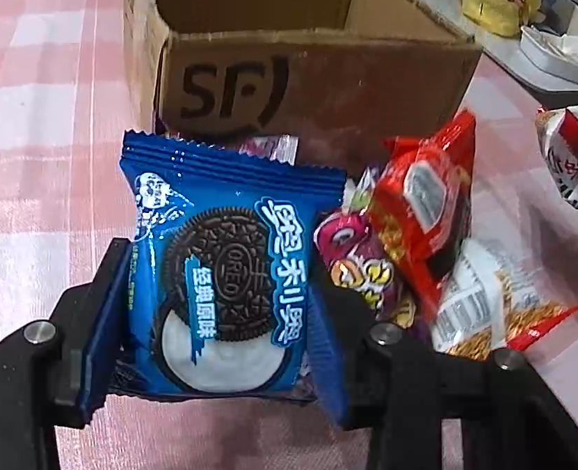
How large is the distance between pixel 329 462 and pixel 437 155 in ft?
0.57

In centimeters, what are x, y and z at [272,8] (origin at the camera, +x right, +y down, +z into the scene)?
(-1.1, -22.4, 38.8)

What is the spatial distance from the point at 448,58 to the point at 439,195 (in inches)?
5.73

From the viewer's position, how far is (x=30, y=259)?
0.810 ft

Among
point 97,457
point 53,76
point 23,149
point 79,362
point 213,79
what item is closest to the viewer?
point 79,362

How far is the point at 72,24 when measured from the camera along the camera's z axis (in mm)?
451

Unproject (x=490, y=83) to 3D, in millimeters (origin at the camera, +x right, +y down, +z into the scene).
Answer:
(334, -222, 609)

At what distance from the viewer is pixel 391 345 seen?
0.08m

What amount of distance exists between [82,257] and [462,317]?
0.23m

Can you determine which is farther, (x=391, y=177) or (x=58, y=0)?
(x=58, y=0)

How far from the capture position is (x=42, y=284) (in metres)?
0.24

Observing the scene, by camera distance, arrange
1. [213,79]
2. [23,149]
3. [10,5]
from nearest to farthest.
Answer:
1. [213,79]
2. [23,149]
3. [10,5]

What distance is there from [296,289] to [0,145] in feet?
1.05

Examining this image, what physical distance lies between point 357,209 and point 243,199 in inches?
4.81

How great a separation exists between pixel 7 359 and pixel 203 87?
0.20 m

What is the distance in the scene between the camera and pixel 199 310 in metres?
0.10

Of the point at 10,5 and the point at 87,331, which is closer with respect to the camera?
the point at 87,331

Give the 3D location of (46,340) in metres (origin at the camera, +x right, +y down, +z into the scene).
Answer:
(-0.044, 0.022, 0.070)

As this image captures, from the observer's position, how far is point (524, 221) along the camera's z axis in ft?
1.31

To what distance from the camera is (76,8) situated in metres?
0.48

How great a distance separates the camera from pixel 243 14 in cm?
37.9

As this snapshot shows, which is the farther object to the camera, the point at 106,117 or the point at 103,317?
the point at 106,117

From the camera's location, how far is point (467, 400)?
76 mm
